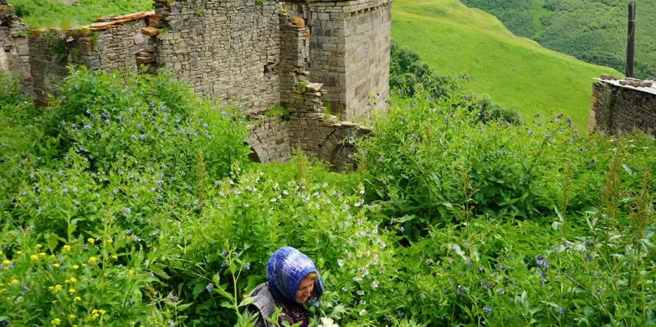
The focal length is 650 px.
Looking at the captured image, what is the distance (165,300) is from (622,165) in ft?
14.8

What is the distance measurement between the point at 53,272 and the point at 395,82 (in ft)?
70.5

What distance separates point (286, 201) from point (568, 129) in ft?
12.5

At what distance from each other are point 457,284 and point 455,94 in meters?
3.16

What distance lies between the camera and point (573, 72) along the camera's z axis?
37.3 metres

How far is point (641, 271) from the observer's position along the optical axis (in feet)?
13.4

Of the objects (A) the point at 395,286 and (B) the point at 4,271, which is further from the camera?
(A) the point at 395,286

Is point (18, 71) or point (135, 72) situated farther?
point (18, 71)

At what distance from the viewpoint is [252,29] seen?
12078 mm

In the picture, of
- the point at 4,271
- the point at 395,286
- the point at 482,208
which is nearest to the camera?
the point at 4,271

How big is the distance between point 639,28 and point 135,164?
42325mm

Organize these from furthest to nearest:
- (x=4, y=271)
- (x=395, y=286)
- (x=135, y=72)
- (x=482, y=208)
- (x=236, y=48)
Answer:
(x=236, y=48), (x=135, y=72), (x=482, y=208), (x=395, y=286), (x=4, y=271)

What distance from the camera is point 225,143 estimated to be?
7.53 metres

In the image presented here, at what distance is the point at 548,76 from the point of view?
3659cm

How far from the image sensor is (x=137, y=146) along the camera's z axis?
6.74m

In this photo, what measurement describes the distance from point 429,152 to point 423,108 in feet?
4.03

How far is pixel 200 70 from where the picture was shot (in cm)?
1120

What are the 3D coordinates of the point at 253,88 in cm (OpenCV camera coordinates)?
(-142, -142, 1238)

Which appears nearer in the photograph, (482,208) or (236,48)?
(482,208)

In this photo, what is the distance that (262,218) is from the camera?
479cm

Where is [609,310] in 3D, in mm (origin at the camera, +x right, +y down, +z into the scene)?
(1754, 917, 4066)

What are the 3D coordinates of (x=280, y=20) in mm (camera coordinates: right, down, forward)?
(-912, -2748, 12523)

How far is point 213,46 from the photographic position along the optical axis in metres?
11.4
